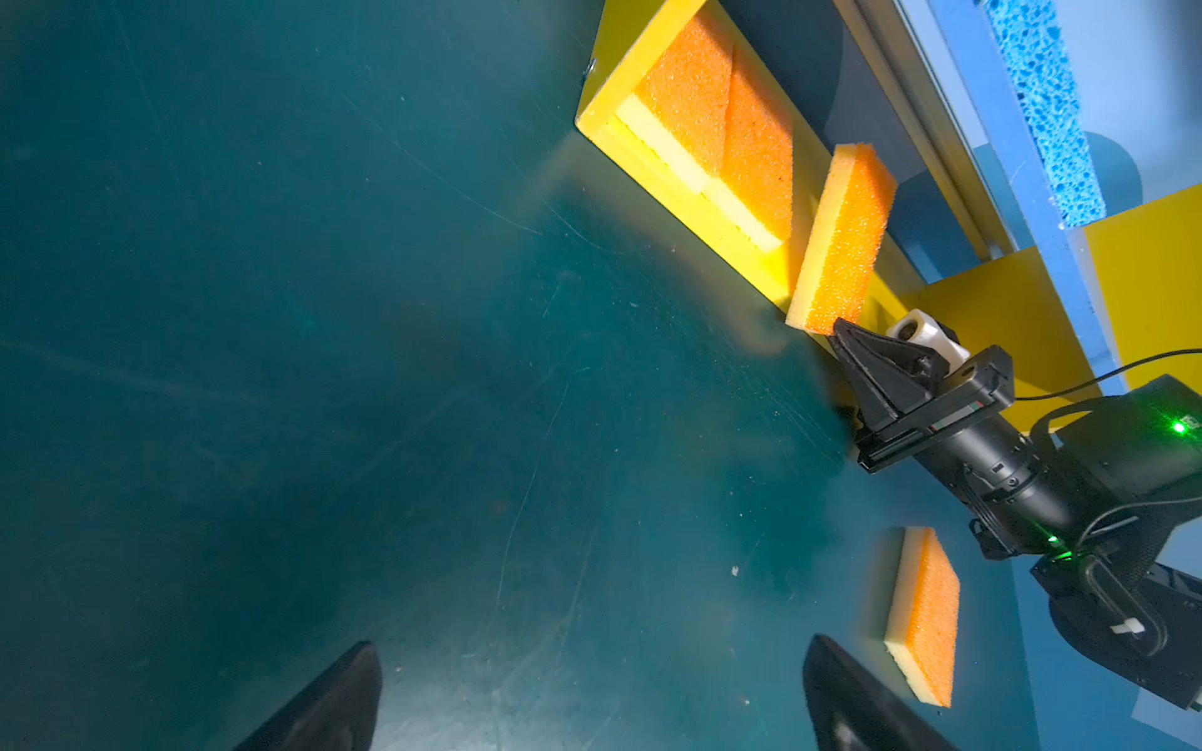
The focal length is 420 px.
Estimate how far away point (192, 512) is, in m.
0.111
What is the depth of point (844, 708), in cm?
7.6
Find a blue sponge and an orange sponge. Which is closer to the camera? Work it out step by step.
Blue sponge: pixel (1024, 24), depth ≈ 15.3 cm
Orange sponge: pixel (861, 186), depth ≈ 31.3 cm
Compare the depths: 15.3 < 31.3
Closer: blue sponge
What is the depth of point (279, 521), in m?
0.121
